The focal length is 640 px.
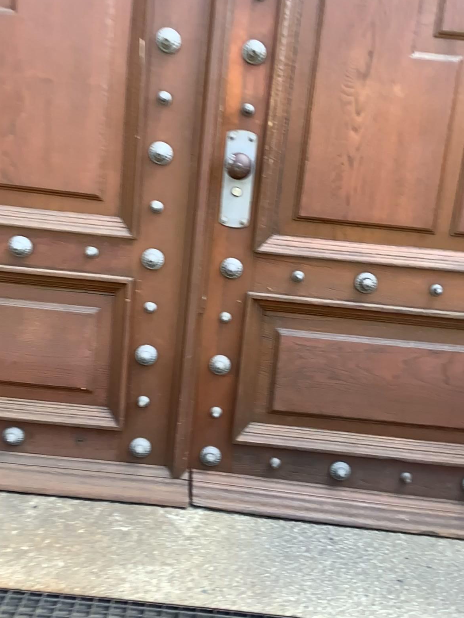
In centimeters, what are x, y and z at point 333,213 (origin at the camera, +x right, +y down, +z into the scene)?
(30, -28, 184)

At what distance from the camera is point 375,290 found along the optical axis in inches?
73.7

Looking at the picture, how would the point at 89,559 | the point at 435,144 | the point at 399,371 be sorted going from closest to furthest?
the point at 89,559, the point at 435,144, the point at 399,371

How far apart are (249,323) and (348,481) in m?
0.58

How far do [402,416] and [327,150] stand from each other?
836 mm

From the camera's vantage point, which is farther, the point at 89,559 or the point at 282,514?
the point at 282,514

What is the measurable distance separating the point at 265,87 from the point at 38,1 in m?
0.67

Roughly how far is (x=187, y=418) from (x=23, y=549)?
1.86ft

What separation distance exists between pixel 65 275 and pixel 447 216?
3.73 feet

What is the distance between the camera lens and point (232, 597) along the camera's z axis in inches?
61.8

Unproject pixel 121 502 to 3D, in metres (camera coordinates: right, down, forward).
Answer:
(-0.33, 0.57, 1.93)

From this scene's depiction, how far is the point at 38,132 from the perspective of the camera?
1.81m

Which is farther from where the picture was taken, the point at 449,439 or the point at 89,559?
the point at 449,439

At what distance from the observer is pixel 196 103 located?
178 cm

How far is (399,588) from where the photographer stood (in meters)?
1.67

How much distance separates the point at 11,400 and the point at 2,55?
1023 millimetres

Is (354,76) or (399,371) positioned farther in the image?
(399,371)

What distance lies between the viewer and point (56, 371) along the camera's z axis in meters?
1.97

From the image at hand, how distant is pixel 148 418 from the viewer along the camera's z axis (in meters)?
1.99

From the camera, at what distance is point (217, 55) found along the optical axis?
1744mm

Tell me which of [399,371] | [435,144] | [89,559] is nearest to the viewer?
[89,559]

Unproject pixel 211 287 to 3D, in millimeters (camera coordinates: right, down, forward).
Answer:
(-61, -63, 1871)

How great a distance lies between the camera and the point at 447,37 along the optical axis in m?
1.72
